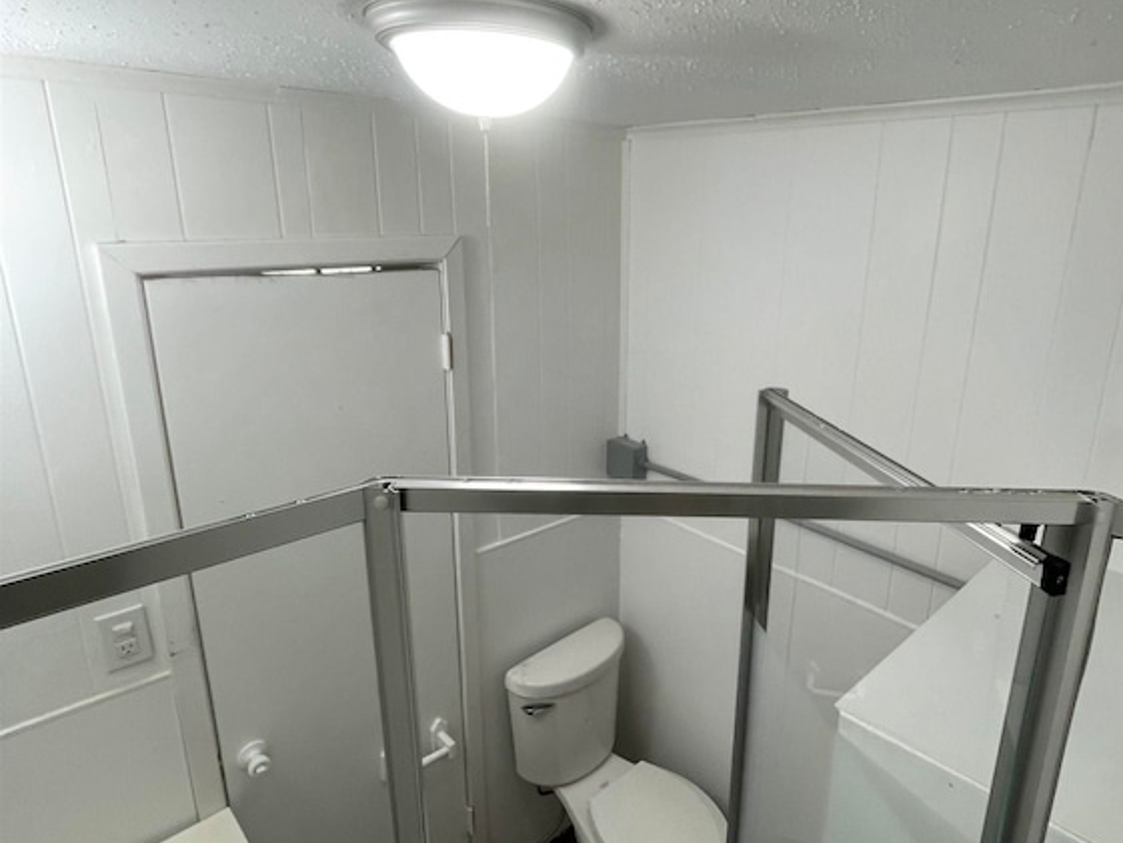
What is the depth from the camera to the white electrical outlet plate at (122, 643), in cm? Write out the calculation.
Opposite edges: (120, 610), (134, 668)
Physical size across the view ≈ 10.8 cm
Size in the image = √((134 − 120)² + (668 − 610)²) = 60 px
Focal length ≈ 710 px
Depth = focal length × physical size ÷ size in the image = 710 × 10.8 ÷ 60 = 127.8 cm
